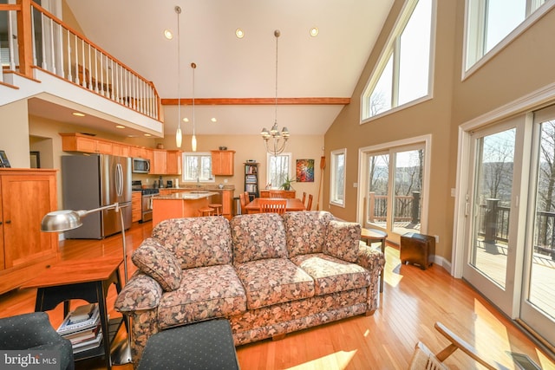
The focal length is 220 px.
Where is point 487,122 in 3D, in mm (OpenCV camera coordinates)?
(2274, -675, 2350)

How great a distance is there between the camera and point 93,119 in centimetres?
384

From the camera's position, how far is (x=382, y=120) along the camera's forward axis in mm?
4316

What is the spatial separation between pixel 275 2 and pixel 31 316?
5.10m

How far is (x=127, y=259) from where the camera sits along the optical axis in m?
3.22

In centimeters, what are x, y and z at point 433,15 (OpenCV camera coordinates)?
(231, -253, 323)

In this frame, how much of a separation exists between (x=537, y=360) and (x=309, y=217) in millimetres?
2001

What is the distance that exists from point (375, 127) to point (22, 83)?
17.7 feet

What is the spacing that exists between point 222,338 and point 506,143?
3136 mm

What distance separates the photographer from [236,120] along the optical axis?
255 inches

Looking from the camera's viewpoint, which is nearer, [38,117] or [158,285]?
[158,285]

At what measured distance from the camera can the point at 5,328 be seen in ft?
3.48

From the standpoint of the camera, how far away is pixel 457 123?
287 cm

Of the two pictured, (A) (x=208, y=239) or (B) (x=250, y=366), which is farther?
(A) (x=208, y=239)

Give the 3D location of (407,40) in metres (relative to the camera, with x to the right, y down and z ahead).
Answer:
(2.32, -2.59, 3.89)

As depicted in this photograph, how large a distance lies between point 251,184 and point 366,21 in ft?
16.4

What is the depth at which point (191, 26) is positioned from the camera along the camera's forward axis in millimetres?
4344

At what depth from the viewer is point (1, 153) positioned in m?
2.36

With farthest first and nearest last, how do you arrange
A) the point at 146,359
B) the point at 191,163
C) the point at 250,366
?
the point at 191,163 → the point at 250,366 → the point at 146,359

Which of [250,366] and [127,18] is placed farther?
[127,18]

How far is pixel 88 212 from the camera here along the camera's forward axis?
4.30 feet

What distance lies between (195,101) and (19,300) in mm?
4817

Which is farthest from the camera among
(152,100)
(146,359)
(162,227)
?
(152,100)
